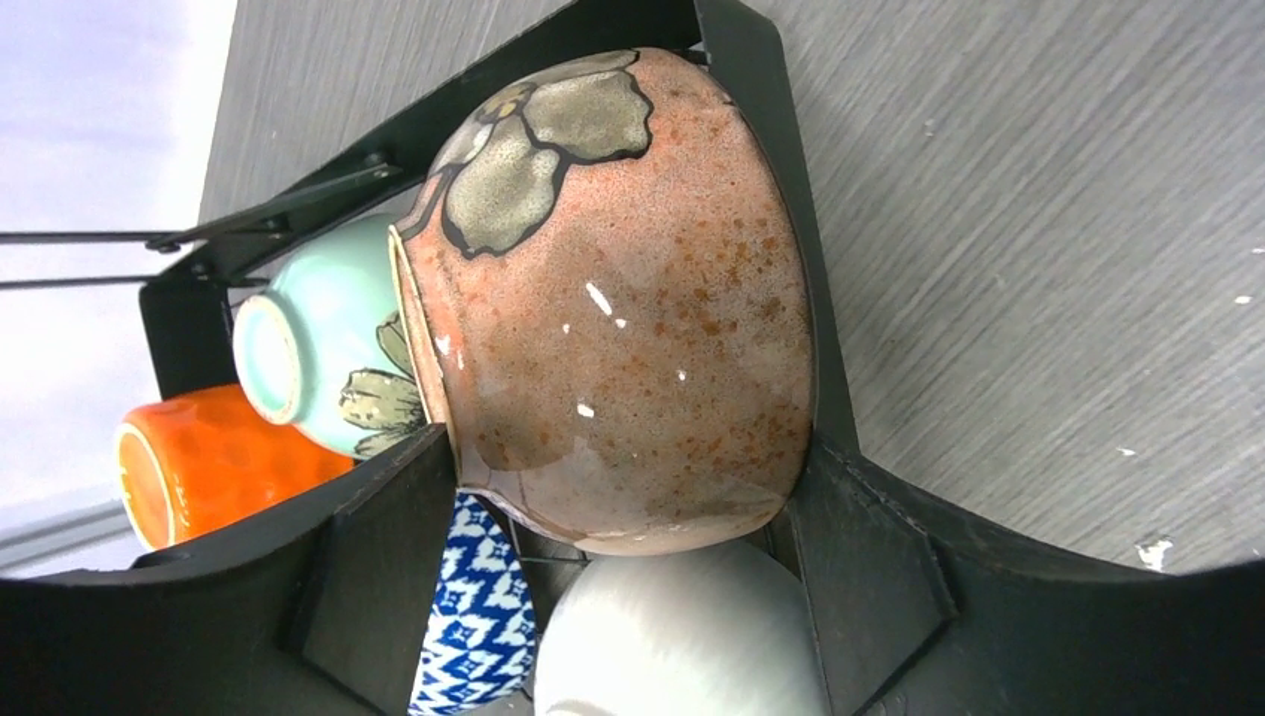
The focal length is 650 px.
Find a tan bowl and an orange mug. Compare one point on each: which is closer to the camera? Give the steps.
Tan bowl: pixel (594, 252), depth ≈ 11.5 cm
Orange mug: pixel (212, 463), depth ≈ 31.3 cm
Compare the depths: 11.5 < 31.3
Closer to the camera: tan bowl
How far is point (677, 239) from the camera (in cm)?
11.4
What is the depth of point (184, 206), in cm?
48.7
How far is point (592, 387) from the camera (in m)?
0.119
